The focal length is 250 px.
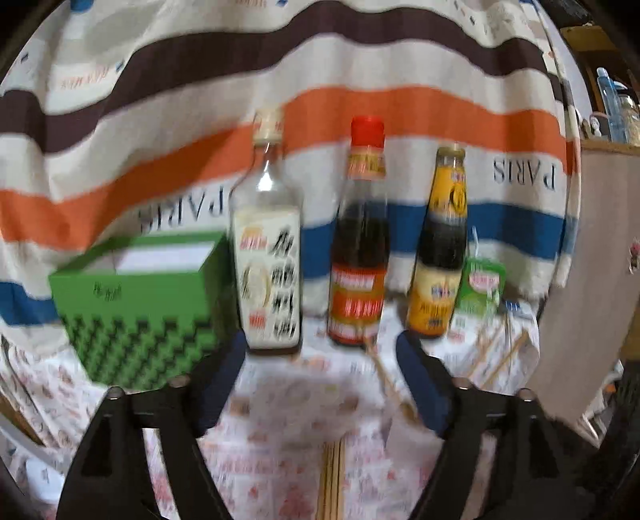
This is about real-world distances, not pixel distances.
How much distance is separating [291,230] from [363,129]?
0.12 meters

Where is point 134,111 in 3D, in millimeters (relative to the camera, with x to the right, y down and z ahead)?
(-169, -143, 143)

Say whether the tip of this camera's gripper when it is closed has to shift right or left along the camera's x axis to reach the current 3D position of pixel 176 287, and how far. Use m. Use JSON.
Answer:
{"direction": "left", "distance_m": 0.099}

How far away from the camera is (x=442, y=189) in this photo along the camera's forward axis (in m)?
0.23

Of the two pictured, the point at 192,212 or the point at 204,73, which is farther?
the point at 192,212

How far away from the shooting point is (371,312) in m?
0.26

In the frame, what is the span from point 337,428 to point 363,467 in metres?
0.07

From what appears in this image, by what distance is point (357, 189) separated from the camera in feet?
0.75

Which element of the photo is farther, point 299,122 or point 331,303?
point 331,303

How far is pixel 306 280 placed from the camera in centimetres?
27.1

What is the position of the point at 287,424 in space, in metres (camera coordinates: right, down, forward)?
(-0.038, 0.191, 0.253)

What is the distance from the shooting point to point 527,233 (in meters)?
0.24

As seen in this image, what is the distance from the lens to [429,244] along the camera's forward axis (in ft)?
0.85

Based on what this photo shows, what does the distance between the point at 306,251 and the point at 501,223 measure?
29.6cm

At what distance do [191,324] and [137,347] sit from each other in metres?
0.06

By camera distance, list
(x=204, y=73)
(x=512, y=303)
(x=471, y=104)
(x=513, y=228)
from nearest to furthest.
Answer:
(x=204, y=73)
(x=471, y=104)
(x=513, y=228)
(x=512, y=303)

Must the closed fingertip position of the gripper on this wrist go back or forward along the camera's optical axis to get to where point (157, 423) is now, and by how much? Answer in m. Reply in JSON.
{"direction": "back", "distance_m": 0.081}

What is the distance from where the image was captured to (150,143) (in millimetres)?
175

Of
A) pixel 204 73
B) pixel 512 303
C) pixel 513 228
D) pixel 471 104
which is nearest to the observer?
pixel 204 73

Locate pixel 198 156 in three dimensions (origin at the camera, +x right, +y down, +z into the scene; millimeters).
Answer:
(-136, -125, 235)

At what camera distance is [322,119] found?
8.24 inches

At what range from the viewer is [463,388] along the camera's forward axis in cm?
6.7

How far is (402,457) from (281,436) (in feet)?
0.52

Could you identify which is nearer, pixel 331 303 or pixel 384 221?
pixel 384 221

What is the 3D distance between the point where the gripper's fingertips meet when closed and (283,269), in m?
0.10

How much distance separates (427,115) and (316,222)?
0.17 metres

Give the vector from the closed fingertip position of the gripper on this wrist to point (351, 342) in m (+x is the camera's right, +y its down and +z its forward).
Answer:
(0.037, 0.051, 0.138)
